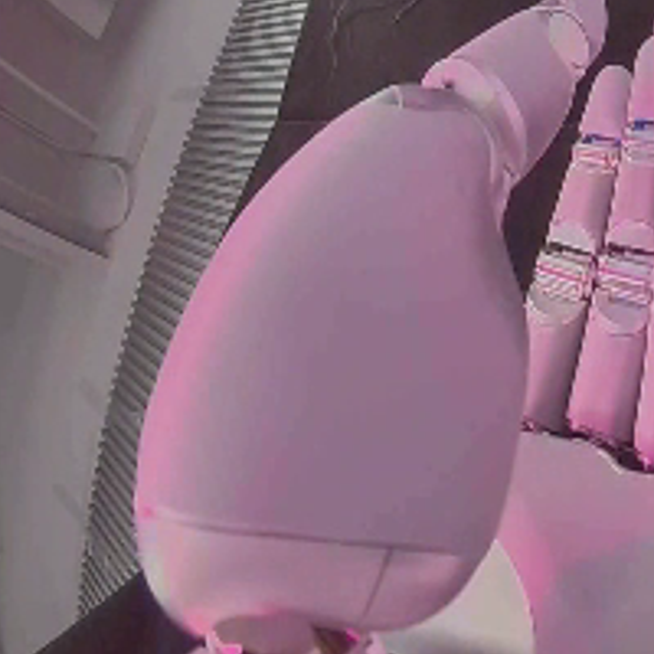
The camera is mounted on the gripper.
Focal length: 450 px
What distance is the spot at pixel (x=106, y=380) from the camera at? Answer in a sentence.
The spot at pixel (x=106, y=380) lies at roughly 1.54 meters from the camera.

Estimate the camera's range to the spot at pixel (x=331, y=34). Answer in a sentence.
In this image, the depth of the spot at pixel (x=331, y=34) is roughly 1.14 meters.

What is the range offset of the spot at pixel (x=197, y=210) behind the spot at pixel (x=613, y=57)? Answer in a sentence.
Relative to the spot at pixel (x=613, y=57), the spot at pixel (x=197, y=210) is further back by 0.82 meters.

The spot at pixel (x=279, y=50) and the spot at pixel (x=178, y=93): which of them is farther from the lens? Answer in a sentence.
Of the spot at pixel (x=279, y=50) and the spot at pixel (x=178, y=93), the one farther from the camera is the spot at pixel (x=178, y=93).

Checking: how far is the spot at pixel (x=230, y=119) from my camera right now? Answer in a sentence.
Relative to the camera, the spot at pixel (x=230, y=119) sits at a depth of 1.41 meters.

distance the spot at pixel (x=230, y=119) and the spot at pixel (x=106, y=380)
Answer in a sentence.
Going straight from the spot at pixel (x=230, y=119) to the spot at pixel (x=106, y=380) covers 0.83 meters.

